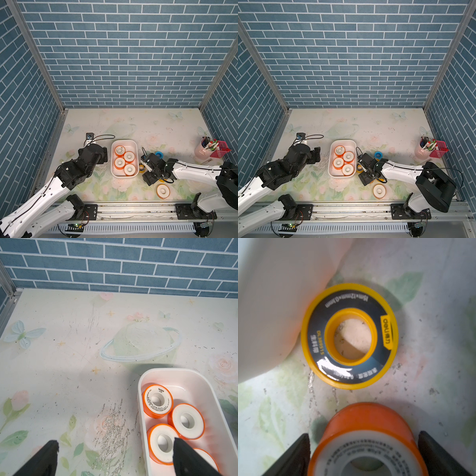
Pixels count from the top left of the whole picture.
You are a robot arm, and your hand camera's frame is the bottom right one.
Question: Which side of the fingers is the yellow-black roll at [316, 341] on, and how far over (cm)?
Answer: left 2.5 centimeters

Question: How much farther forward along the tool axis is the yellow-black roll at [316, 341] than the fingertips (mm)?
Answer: 9 millimeters

